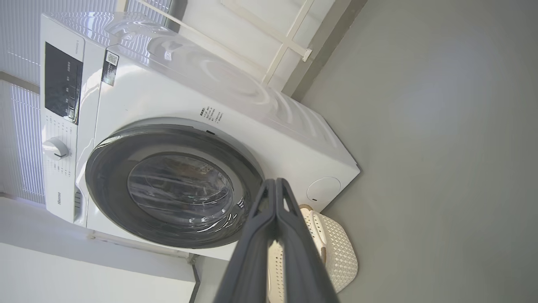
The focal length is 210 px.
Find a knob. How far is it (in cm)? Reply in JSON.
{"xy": [54, 149], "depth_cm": 42.5}
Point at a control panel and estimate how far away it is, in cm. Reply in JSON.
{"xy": [60, 89], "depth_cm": 37.8}
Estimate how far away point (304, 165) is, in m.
0.529
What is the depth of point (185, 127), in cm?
40.1
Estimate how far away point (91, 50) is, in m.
0.350
